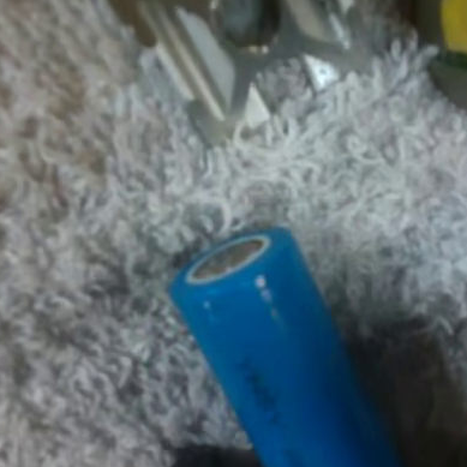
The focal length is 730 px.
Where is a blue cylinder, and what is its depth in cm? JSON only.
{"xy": [293, 390], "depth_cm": 8.4}
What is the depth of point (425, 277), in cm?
10.5
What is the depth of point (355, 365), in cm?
10.7
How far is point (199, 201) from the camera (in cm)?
9.8
